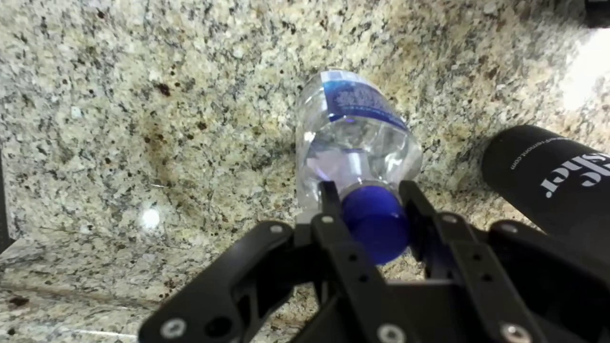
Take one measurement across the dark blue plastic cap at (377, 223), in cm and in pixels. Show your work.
Real size ≈ 3.3 cm
Endpoints: (356, 189), (398, 256)
Size in pixels = √((398 - 356)² + (256 - 189)²) = 79 px
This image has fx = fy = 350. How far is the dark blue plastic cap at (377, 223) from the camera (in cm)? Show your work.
Distance = focal length · real size / size in pixels = 350 · 3.3 / 79 = 14.6 cm
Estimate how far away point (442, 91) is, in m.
0.306
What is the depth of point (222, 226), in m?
0.346
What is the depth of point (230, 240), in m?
0.353
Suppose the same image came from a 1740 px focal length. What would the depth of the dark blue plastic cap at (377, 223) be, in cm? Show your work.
Distance = focal length · real size / size in pixels = 1740 · 3.3 / 79 = 72.7 cm
